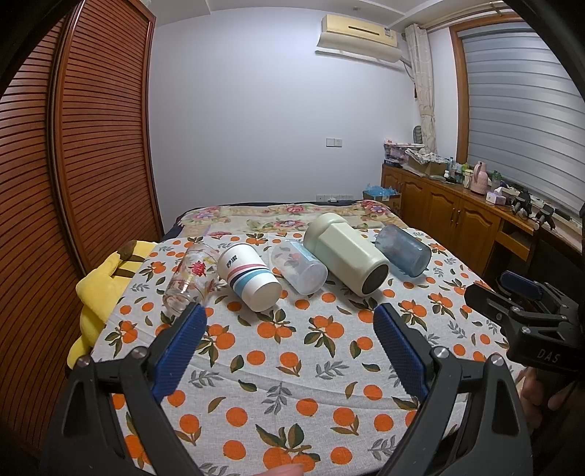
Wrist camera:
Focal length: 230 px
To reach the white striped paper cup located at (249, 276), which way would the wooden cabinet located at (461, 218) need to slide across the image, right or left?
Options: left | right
left
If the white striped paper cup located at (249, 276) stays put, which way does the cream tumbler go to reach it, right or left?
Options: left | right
left
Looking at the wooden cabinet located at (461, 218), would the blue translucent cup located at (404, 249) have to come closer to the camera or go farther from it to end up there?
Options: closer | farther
farther
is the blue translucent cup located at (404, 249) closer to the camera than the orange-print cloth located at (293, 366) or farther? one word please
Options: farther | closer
farther
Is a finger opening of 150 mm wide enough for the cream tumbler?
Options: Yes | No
Yes
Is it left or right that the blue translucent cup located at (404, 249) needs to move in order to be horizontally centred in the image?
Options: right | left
left
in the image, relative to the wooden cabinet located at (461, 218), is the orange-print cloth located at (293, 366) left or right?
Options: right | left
left
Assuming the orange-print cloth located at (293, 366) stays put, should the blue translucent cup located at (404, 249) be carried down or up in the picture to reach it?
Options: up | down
down
